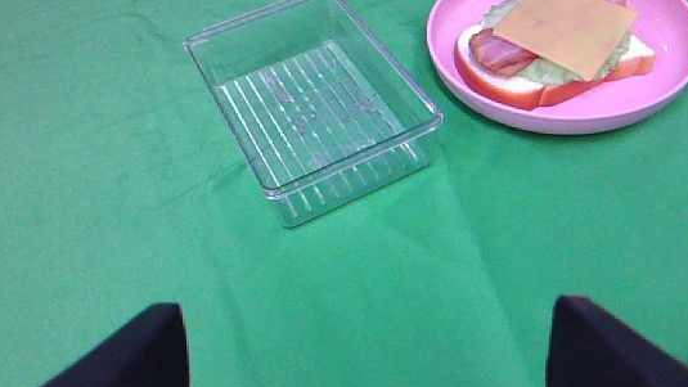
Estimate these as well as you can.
Operator: Advance the TCP 700 mm along its approach direction: would it remain short of the pink plate seen at (677,77)?
Robot: No
Operator: how far do I still have to push forward to be even with the bread slice seen at (542,91)
Robot: Roughly 365 mm
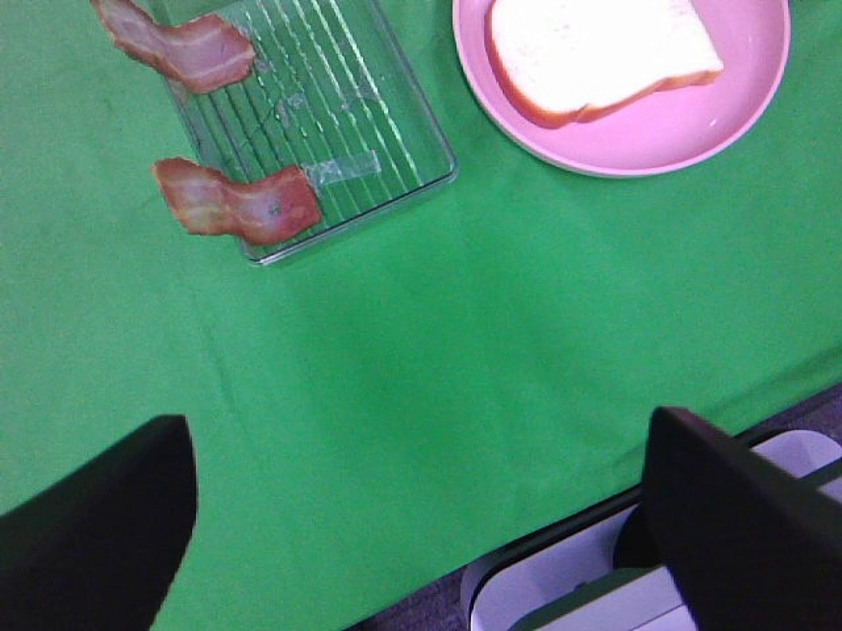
Operator: Advance the TCP 100 mm along its approach direction: would it remain short of the bacon seen at (237,205)?
Robot: Yes
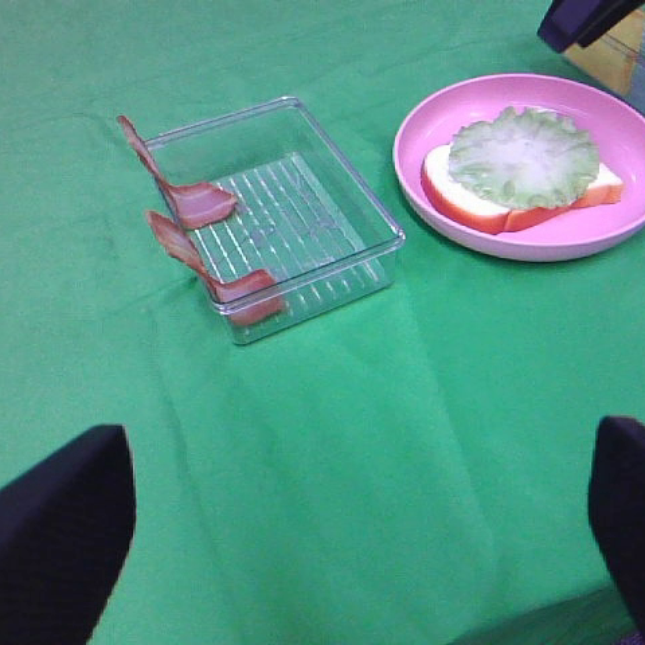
Operator: Advance the TCP 200 mm along its approach direction: would it remain short of the bacon tray seen at (288,215)?
Robot: Yes
